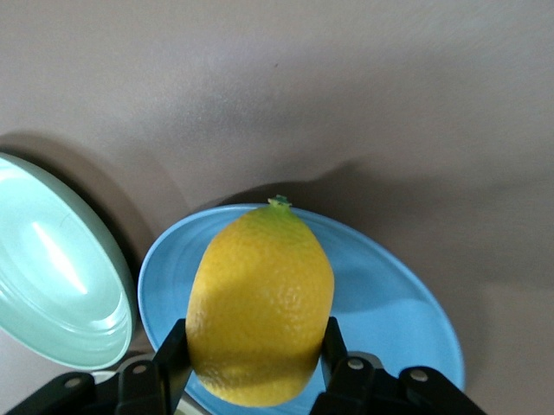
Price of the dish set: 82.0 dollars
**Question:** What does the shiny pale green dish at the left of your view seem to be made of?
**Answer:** Probably plastic

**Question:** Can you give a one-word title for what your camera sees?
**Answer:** Lemon

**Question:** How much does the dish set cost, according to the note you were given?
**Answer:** 82.0 dollars

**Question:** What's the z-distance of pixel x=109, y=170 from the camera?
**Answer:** 233 millimetres

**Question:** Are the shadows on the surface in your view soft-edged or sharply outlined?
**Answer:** Mostly soft-edged

